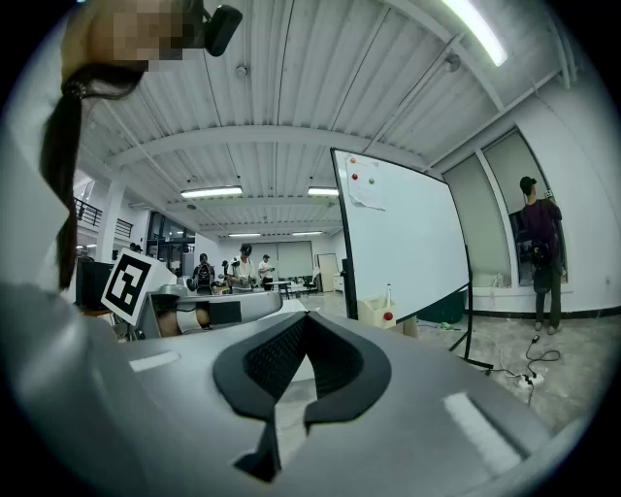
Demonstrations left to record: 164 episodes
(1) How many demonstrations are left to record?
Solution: There are 164 episodes left to record.
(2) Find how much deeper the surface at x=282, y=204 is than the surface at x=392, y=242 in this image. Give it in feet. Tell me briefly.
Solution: Roughly 8.9 feet farther from the camera.
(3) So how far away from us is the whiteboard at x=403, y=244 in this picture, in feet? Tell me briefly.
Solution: Its depth is about 2.1 feet.
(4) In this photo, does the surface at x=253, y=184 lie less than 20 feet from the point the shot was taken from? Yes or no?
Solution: Yes
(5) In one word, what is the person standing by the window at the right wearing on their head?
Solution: Cap
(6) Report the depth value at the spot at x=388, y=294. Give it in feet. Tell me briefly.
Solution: It's 1.7 feet away.
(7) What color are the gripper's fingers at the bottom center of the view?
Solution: The gripper's fingers are black.
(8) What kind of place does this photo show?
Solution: It shows a large indoor workspace with a white ceiling and long overhead lights.
